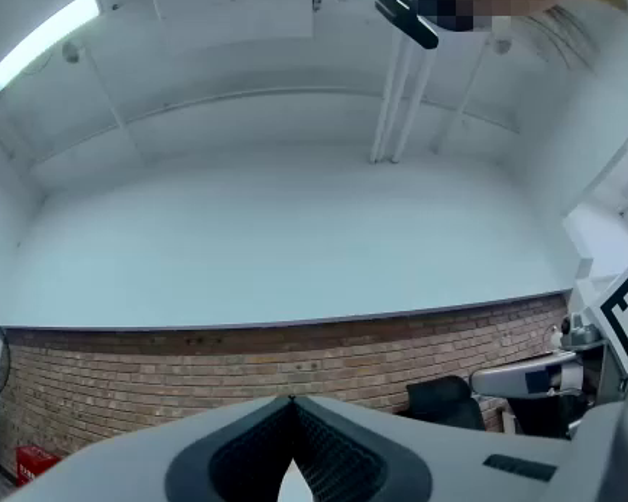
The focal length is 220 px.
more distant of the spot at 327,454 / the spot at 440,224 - The spot at 440,224.
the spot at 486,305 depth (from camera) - 1.43 metres.
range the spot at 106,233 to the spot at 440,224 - 2.74 metres.
